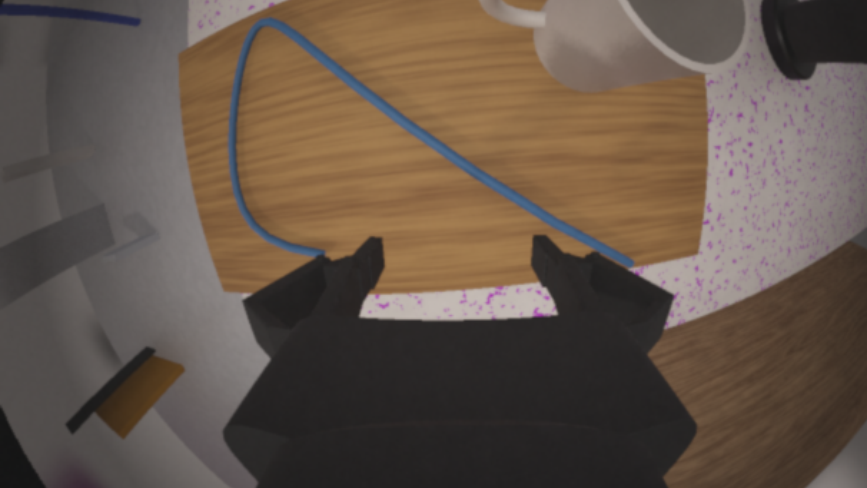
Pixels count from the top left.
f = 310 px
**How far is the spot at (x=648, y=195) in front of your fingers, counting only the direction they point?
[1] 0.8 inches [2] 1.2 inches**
[2] 1.2 inches

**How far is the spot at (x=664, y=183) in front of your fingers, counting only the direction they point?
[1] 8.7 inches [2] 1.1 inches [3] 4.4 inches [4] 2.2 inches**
[2] 1.1 inches

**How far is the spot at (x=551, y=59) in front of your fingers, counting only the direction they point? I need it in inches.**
0.5 inches.

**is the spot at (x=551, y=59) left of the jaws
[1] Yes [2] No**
[2] No

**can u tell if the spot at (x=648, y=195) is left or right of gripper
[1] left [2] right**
[2] right

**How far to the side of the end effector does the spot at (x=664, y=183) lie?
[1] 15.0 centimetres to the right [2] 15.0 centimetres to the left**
[1] 15.0 centimetres to the right

